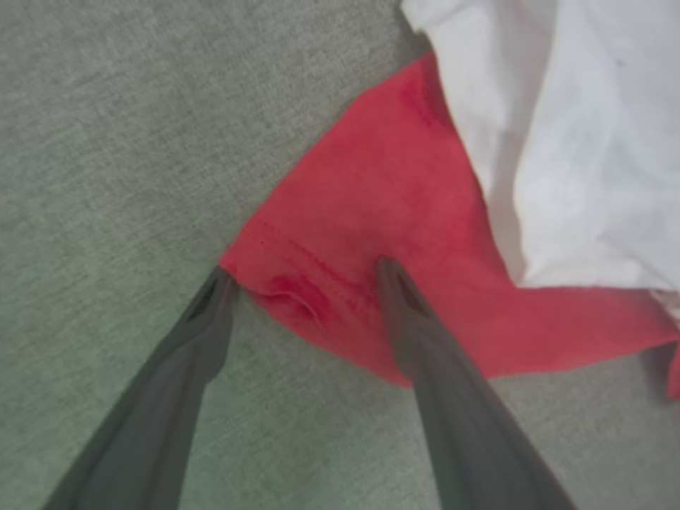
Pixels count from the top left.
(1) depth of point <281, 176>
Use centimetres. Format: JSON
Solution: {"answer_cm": 9.9}
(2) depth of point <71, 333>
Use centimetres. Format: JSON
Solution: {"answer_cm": 9.1}
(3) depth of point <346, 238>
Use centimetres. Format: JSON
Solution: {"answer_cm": 10.2}
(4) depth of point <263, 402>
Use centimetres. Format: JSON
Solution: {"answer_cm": 10.2}
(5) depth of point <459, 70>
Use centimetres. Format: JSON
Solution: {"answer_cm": 8.6}
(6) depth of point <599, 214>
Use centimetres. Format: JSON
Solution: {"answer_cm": 8.2}
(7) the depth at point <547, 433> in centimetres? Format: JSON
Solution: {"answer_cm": 12.6}
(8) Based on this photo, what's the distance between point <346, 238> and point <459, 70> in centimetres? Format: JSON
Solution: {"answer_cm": 5.3}
